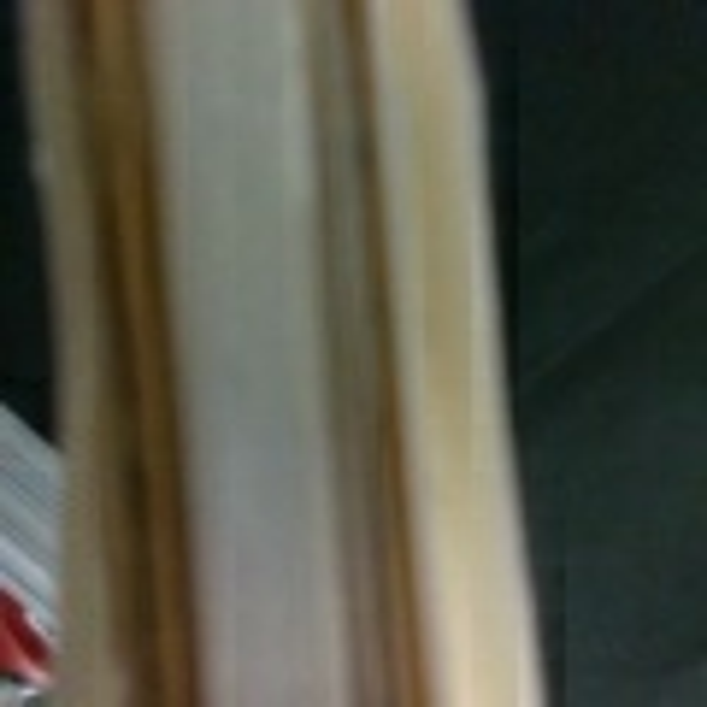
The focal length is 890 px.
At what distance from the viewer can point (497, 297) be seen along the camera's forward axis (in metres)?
0.47

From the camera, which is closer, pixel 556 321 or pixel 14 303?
pixel 556 321

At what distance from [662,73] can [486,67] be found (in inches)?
3.15

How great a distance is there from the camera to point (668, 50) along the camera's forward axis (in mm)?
407

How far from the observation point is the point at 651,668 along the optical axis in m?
0.57

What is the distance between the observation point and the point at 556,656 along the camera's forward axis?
1.893 ft

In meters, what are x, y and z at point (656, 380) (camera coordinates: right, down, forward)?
(0.145, -0.001, 0.473)

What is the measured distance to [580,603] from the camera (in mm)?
554

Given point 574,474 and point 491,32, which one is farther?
point 574,474

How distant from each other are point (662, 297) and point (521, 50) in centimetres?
14.0

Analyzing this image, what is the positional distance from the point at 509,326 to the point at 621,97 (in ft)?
0.41

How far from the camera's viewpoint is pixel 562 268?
45.5 centimetres

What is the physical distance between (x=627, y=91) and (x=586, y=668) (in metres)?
0.36

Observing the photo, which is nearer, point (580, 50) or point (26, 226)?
point (580, 50)

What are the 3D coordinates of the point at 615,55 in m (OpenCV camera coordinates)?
(0.106, -0.149, 0.411)

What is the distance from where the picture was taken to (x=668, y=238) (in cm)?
43.9

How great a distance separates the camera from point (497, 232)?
45.5cm

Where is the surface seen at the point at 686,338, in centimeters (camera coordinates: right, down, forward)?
(15.6, -2.2, 46.1)

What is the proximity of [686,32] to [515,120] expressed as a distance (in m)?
0.08

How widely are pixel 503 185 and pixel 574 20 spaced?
8.0 centimetres

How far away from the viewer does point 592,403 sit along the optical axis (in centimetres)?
48.7
